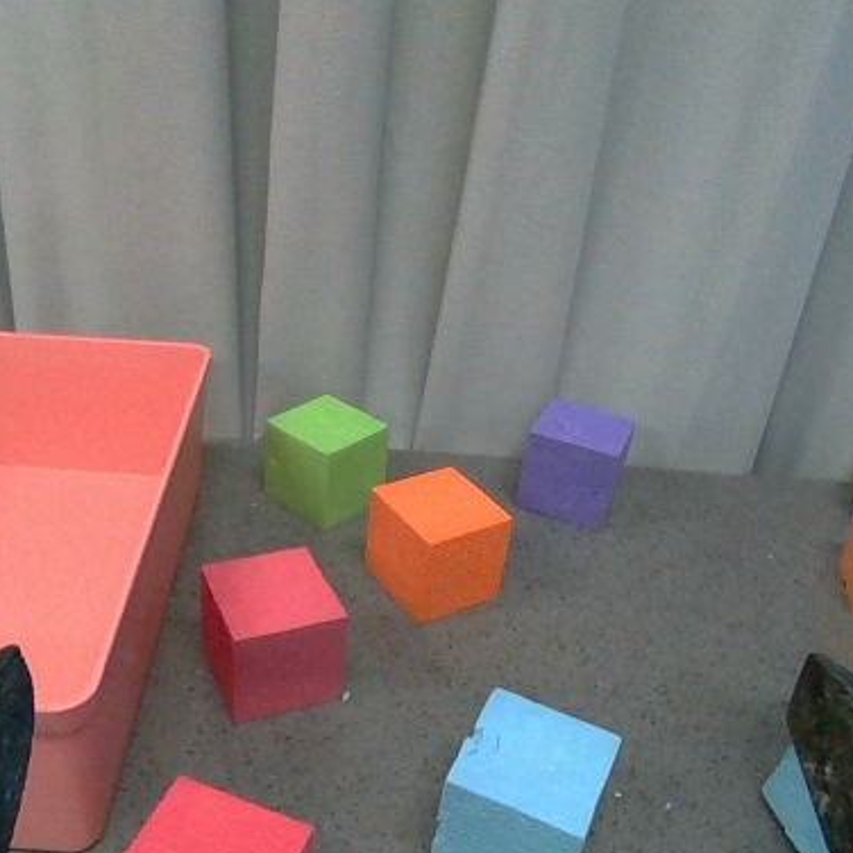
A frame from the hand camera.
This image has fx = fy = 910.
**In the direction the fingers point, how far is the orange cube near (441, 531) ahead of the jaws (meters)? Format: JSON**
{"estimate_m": 0.361}

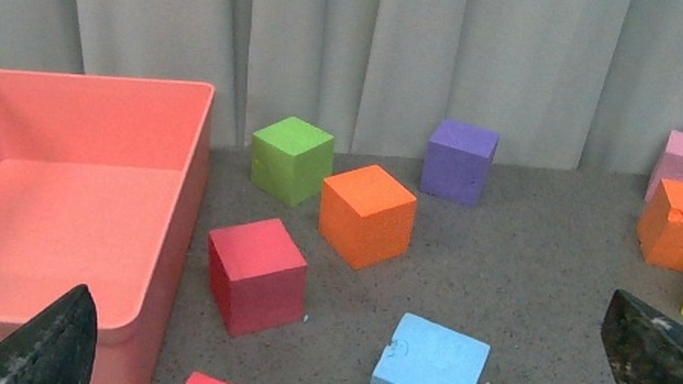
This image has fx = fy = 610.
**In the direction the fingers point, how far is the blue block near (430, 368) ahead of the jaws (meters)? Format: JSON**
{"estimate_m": 0.190}

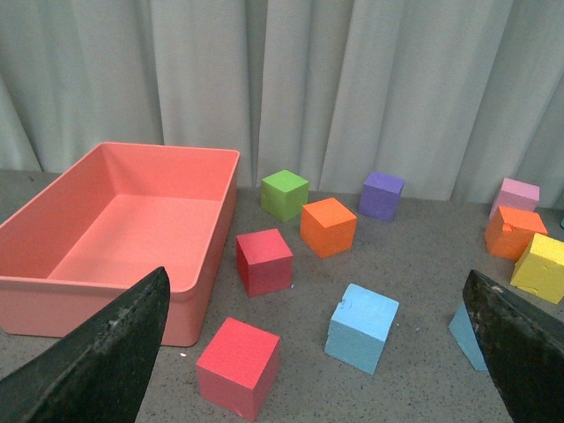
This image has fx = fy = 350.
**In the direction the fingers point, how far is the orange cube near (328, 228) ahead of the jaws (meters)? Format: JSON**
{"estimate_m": 0.352}

